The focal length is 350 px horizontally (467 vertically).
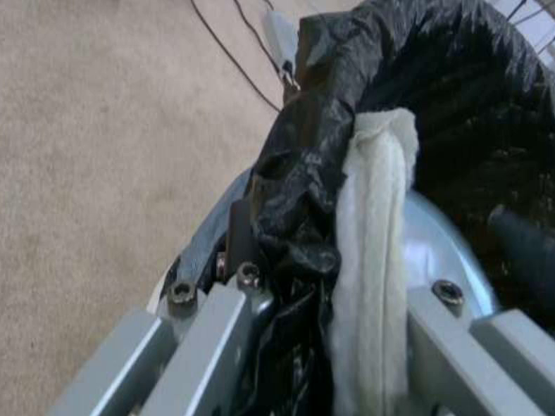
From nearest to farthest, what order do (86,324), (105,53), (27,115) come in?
1. (86,324)
2. (27,115)
3. (105,53)

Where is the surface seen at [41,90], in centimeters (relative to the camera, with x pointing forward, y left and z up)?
(59.9, 43.4, 16.3)

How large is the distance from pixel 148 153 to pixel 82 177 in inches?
5.66

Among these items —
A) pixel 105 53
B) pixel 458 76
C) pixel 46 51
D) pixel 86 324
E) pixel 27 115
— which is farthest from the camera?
pixel 105 53

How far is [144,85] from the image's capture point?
2.530ft

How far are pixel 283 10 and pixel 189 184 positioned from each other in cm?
107.3

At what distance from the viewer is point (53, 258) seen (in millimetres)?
484

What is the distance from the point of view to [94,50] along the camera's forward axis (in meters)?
0.72

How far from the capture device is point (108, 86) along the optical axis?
70.2cm

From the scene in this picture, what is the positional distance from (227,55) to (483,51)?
0.98m

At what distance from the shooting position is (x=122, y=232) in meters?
0.57

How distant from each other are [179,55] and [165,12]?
141 millimetres

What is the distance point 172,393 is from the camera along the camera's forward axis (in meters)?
0.07

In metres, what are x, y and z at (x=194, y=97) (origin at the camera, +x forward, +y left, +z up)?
(0.863, 0.211, 0.213)

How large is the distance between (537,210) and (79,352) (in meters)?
0.51

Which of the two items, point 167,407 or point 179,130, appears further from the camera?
point 179,130

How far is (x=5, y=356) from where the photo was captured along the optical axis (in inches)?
15.77

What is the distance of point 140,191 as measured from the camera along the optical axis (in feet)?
2.07

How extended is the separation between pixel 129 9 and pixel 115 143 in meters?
0.38

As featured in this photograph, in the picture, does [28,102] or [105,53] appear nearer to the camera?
[28,102]

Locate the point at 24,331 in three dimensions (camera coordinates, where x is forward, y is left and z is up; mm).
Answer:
(423, 327, -120)

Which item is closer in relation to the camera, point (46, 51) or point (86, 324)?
point (86, 324)

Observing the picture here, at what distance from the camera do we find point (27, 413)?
391mm
